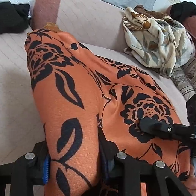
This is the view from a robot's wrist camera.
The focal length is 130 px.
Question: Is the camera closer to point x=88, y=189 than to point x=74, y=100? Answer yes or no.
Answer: yes

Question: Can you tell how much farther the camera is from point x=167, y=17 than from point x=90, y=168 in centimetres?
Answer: About 52.4 cm.

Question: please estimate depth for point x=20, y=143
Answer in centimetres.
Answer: That's 16.1 cm.

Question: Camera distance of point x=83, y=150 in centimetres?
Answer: That's 7.8 cm.

